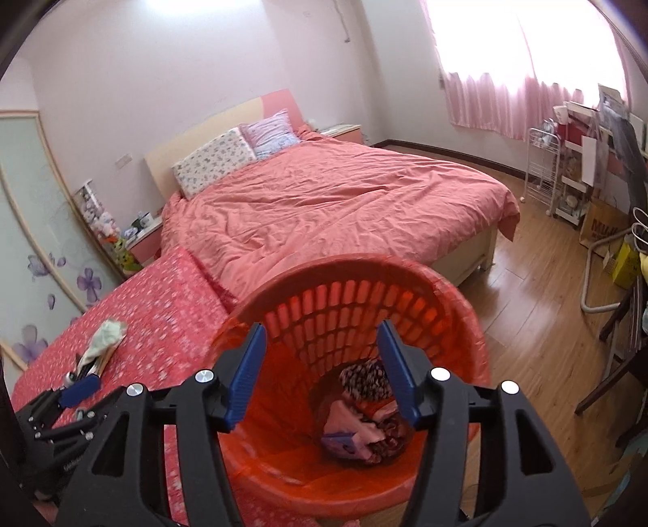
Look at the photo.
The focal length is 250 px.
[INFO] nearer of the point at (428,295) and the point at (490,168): The point at (428,295).
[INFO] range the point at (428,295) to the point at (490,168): 2254 millimetres.
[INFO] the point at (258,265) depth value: 748 millimetres.
